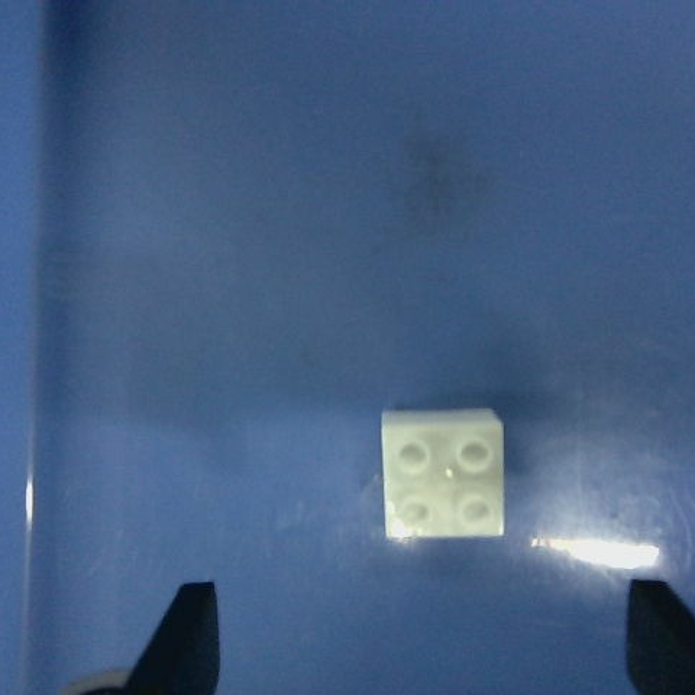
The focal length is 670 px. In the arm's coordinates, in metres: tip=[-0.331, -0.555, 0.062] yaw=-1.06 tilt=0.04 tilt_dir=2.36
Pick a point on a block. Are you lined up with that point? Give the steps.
Block: pixel (442, 455)
Spot straight below the gripper: (419, 523)
Gap right in the picture ~ 0.007 m
Gap up in the picture ~ 0.020 m
Picture right, in the arm's axes = (cos(yaw), sin(yaw)) = (cos(-1.06), sin(-1.06)) = (0.489, -0.872)
Picture up, in the arm's axes = (-sin(yaw), cos(yaw)) = (0.872, 0.489)
Move = gap right * picture right + gap up * picture up = 0.007 * (0.489, -0.872) + 0.020 * (0.872, 0.489) = (0.021, 0.004) m
Target = tip + move = (-0.331, -0.555) + (0.021, 0.004) = (-0.310, -0.551) m
Distance to move = sqrt(0.021**2 + 0.004**2) = 0.021 m
Lined up (within 0.02 m)? 0.021 >= 0.02, so no
